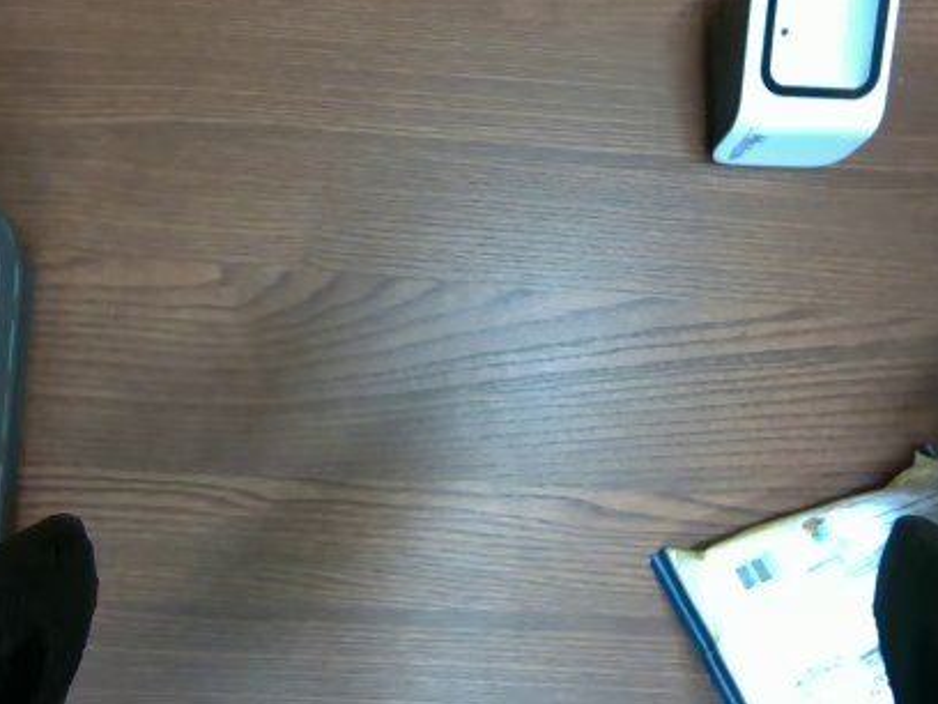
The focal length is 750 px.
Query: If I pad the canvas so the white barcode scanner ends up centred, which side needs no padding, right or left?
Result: left
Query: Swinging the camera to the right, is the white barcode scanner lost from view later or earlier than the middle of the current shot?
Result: later
